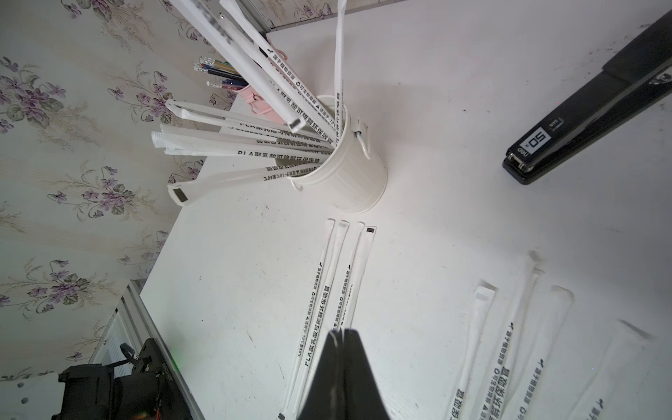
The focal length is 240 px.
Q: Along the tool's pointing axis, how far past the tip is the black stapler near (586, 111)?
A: 5.6in or so.
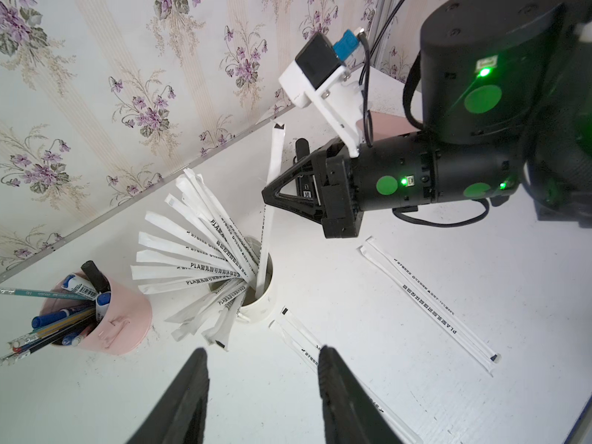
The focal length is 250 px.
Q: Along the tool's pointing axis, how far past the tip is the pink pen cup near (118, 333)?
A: 7.0in or so.
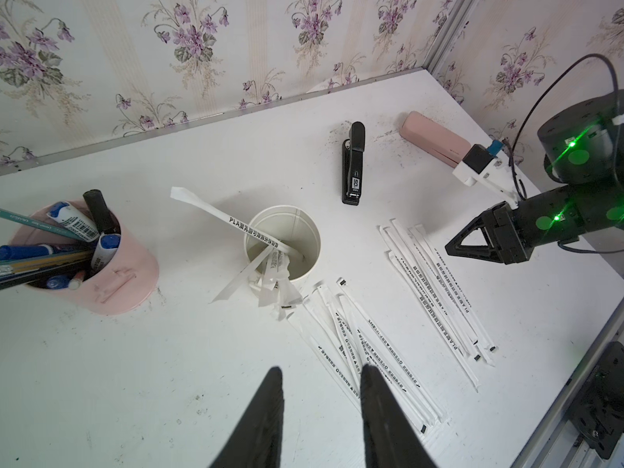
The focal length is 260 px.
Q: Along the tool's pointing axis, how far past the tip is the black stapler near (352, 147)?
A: 17.5in or so.
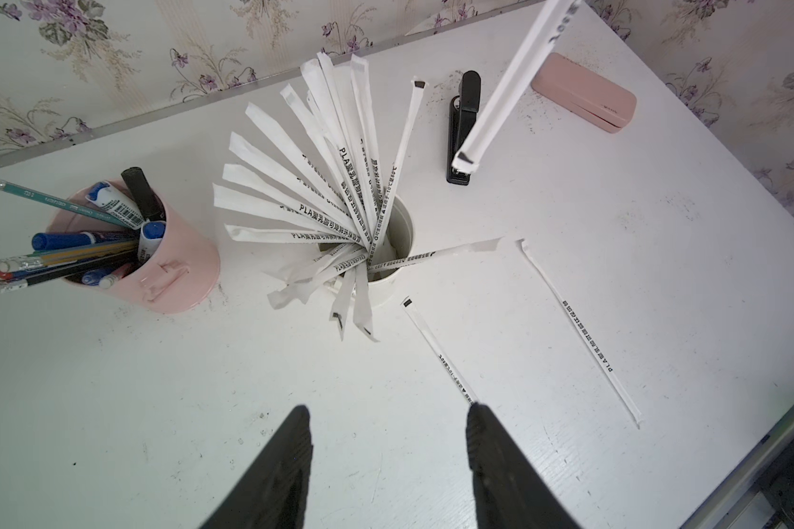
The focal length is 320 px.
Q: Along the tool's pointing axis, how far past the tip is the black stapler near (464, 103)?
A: 16.4in or so.
